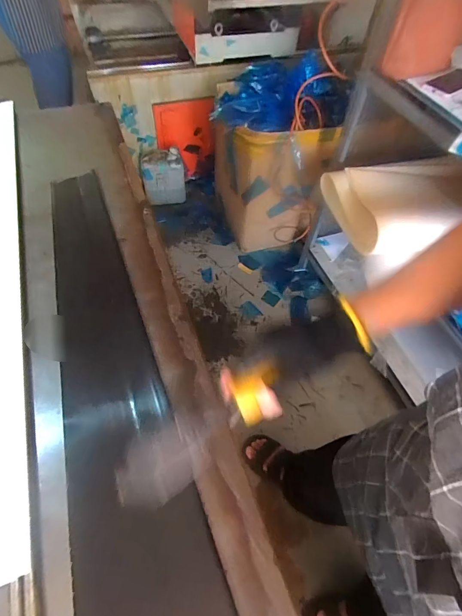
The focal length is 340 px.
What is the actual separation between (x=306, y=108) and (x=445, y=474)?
123.8 centimetres

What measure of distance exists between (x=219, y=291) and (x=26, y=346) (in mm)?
1064

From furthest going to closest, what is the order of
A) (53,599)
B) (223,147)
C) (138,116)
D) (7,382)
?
(138,116) → (223,147) → (7,382) → (53,599)

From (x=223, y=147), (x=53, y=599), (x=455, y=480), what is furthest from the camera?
(x=223, y=147)

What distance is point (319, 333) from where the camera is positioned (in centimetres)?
138.4

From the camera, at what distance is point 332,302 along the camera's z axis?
142.9 cm

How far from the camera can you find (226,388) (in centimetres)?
36.3

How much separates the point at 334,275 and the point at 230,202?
1.878 feet

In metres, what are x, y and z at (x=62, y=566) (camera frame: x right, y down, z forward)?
(-0.164, 0.252, 0.327)

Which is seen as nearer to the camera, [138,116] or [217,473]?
[217,473]

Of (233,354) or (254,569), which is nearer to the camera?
(254,569)

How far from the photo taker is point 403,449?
43.8cm

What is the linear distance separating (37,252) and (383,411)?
3.895ft

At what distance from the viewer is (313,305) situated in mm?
1448

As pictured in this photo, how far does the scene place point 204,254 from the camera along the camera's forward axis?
1583 millimetres

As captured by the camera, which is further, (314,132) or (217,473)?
(314,132)

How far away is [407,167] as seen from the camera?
1.059 meters

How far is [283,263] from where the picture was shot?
1571 millimetres

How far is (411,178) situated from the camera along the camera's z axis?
102.2 centimetres

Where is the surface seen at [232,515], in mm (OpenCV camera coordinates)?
(2, 214, 348)

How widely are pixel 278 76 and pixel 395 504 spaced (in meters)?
1.264

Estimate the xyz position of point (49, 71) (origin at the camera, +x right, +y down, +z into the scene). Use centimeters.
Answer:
(-77.9, -101.5, 144.4)

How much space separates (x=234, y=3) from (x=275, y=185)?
0.558m
